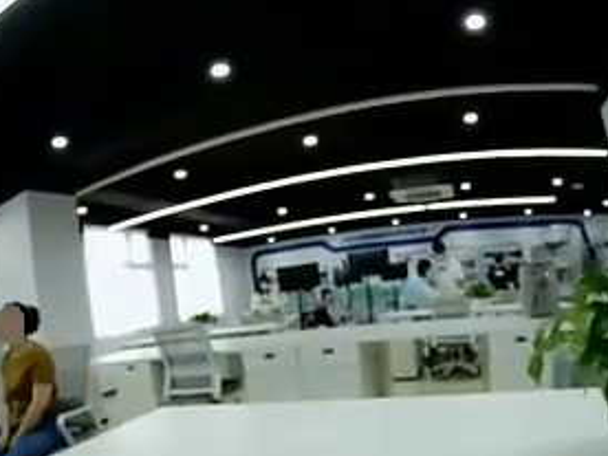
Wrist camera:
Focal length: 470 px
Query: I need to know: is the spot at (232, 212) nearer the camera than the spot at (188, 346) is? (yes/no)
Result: no
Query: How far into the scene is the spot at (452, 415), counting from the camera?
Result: approximately 0.86 m
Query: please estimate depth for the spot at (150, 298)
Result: approximately 5.42 m
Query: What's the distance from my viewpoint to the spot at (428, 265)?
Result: approximately 5.18 m
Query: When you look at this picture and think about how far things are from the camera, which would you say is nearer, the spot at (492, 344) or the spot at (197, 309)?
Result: the spot at (492, 344)
